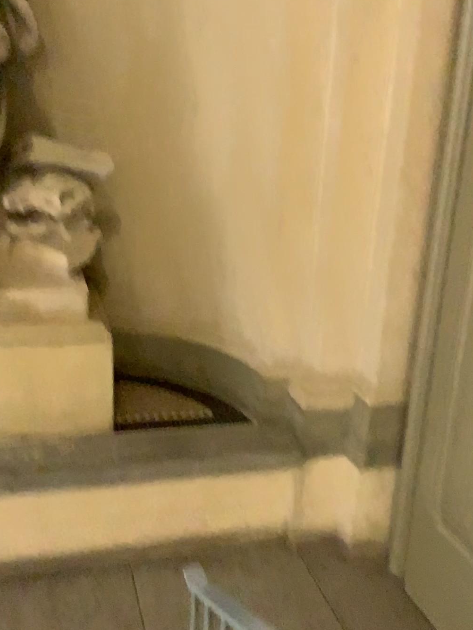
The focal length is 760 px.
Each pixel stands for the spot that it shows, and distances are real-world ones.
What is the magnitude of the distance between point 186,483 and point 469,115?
1.82 meters

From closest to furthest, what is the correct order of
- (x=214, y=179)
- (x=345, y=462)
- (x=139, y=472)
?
(x=139, y=472) → (x=345, y=462) → (x=214, y=179)

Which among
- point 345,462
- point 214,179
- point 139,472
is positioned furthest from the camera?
point 214,179

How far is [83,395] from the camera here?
10.6 feet

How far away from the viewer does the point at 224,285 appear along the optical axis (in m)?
3.69

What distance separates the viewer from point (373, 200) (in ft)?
10.0

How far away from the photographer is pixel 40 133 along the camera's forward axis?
3.82 meters

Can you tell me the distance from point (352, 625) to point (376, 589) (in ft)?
0.96

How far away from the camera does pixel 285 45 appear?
314cm

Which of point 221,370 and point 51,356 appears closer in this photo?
point 51,356

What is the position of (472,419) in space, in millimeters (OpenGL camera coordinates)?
(823, -365, -2583)

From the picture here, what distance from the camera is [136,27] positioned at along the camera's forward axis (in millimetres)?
3655

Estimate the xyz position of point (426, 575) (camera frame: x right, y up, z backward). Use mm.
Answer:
(754, -1034, -2913)

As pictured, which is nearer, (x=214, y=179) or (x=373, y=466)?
(x=373, y=466)

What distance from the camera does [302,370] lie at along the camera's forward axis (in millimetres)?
3389

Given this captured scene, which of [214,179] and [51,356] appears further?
[214,179]

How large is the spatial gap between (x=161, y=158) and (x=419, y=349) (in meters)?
1.65

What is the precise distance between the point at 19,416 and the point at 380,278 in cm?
160

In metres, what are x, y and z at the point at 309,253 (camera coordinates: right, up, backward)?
(0.32, 0.26, -3.25)

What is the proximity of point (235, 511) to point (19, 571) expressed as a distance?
935 mm

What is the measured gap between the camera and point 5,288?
327cm

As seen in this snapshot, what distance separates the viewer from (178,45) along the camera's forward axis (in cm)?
359

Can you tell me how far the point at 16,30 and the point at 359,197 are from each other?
4.68ft
